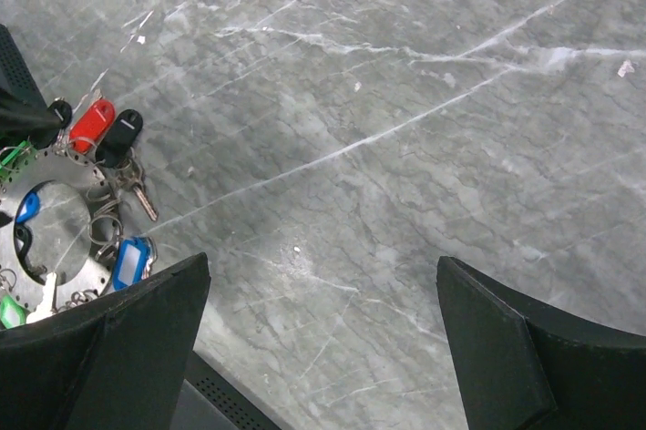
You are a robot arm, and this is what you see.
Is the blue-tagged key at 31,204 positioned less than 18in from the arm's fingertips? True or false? True
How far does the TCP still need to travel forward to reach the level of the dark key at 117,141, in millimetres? 153mm
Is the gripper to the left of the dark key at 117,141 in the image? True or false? False
